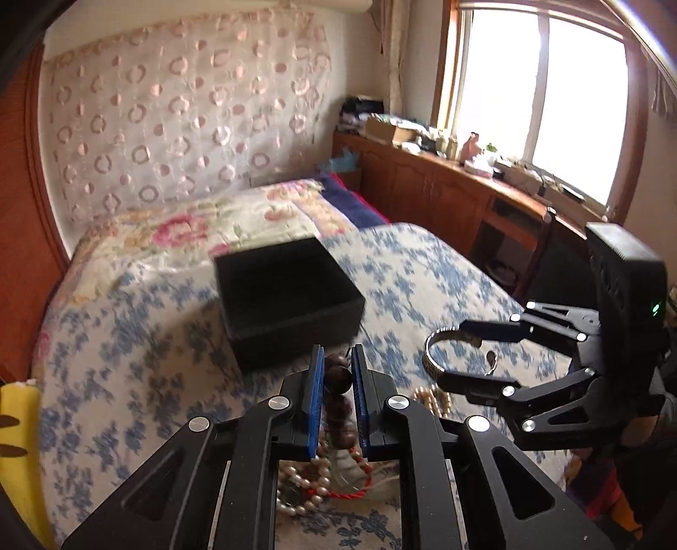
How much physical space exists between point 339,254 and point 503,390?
1.019ft

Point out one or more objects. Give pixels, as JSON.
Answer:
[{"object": "bead string", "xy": [339, 377]}]

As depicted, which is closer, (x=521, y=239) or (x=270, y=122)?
(x=521, y=239)

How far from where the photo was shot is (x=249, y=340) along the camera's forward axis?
19.9 cm

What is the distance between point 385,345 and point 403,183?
5.109 feet

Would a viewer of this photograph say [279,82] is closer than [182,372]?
No

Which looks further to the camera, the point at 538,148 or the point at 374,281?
the point at 538,148

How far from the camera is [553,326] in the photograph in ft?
0.50

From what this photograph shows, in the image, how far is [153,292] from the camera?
29.4 cm

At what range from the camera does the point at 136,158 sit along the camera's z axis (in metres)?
1.28

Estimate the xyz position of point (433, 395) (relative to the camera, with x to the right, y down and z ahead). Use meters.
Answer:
(0.092, 0.104, 0.225)

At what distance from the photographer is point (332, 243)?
41.6cm

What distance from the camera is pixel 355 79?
1750 mm

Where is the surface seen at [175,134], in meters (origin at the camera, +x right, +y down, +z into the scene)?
(-1.172, -1.107, 1.359)

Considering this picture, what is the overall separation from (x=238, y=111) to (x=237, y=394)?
6.675 feet

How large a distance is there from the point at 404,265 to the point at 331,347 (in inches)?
7.56

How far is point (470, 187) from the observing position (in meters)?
1.18

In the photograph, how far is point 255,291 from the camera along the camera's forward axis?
310 millimetres
